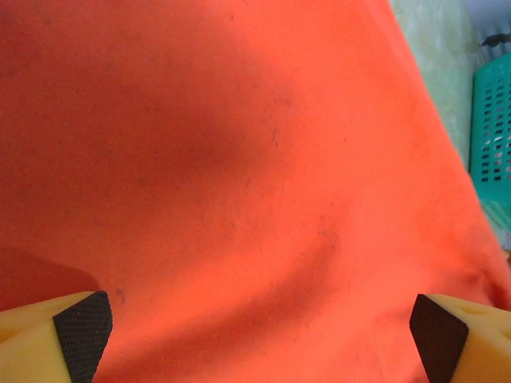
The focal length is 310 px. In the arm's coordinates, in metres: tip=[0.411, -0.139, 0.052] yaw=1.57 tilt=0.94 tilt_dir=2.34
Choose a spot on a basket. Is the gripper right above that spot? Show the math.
Basket: at (490, 140)
Where the gripper would land: (193, 273)
Gap right in the image ≈ 0.430 m
Gap up in the image ≈ 0.127 m
Image right, in the arm's axes = (cos(yaw), sin(yaw)) = (cos(1.57), sin(1.57)) = (0.001, 1.000)
Image up, in the arm's axes = (-sin(yaw), cos(yaw)) = (-1.000, 0.001)
Move = gap right * image right + gap up * image up = 0.430 * (0.001, 1.000) + 0.127 * (-1.000, 0.001) = (-0.127, 0.430) m
New position = tip + move = (0.411, -0.139) + (-0.127, 0.430) = (0.284, 0.291) m
Distance to move = sqrt((-0.127)^2 + 0.430^2) = 0.448 m
Lined up (within 0.02 m)? 0.448 >= 0.02, so no
